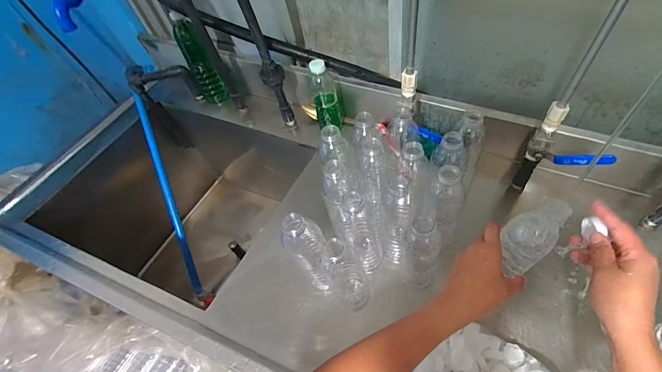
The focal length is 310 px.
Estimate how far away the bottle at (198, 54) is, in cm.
79.3
